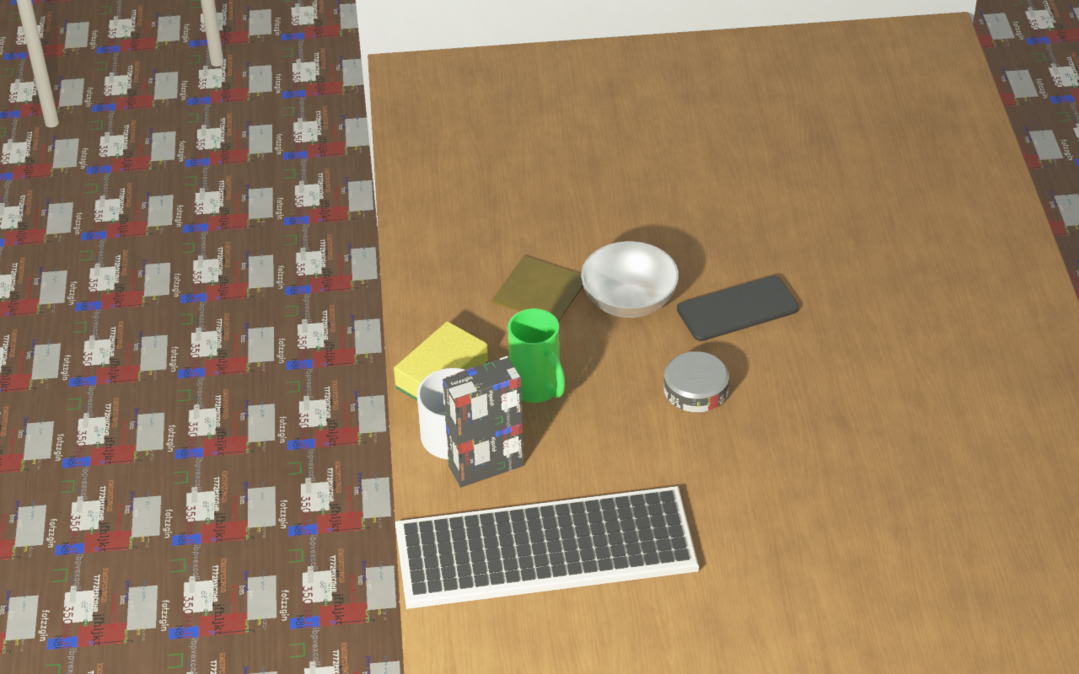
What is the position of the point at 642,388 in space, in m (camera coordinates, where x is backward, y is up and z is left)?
(-2.869, -0.068, -0.136)

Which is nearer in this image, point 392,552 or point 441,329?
point 441,329

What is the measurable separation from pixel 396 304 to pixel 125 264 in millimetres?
1383

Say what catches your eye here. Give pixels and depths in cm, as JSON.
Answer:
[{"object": "bowl", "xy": [630, 278], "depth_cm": 301.0}, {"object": "phone", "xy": [737, 307], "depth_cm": 296.1}]

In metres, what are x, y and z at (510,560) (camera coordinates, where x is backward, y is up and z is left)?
(-2.647, -0.273, 0.035)

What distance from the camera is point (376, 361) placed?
4.031 metres

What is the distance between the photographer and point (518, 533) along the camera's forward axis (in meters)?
2.677

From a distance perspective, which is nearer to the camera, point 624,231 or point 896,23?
point 624,231

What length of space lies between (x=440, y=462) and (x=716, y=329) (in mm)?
429

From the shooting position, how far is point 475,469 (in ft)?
8.994

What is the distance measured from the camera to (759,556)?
2.667 meters

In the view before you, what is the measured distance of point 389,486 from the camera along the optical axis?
381.4 cm

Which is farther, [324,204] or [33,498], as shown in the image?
[324,204]

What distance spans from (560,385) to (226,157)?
1834mm

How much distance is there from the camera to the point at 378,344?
4061mm

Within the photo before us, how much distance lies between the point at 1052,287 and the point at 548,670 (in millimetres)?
942

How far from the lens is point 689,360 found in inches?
112.44

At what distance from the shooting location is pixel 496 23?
3.364 m
